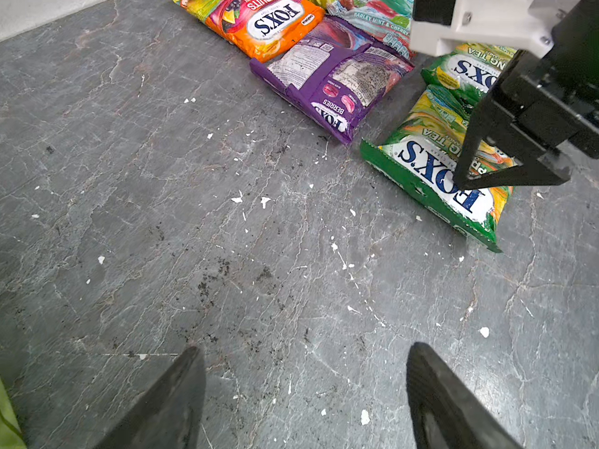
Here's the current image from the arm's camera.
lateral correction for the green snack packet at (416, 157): right 9.6 centimeters
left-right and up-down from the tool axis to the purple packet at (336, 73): right 3.1 centimeters and up 4.6 centimeters
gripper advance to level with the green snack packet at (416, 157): 19.4 centimeters
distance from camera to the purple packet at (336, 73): 32.5 centimeters
